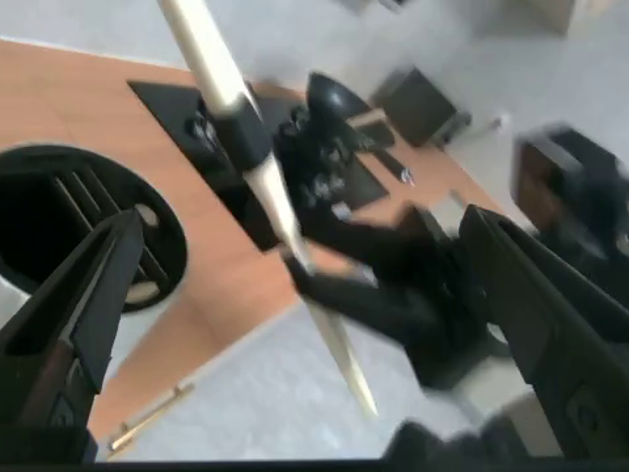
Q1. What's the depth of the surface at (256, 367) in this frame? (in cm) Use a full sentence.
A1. The image puts the surface at (256, 367) at a depth of 153.8 centimetres.

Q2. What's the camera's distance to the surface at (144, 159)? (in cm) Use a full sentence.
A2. From where the picture was taken, the surface at (144, 159) is about 68.9 centimetres away.

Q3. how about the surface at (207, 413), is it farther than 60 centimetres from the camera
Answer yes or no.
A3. yes

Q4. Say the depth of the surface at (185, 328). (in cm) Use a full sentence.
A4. The depth of the surface at (185, 328) is 51.9 centimetres.

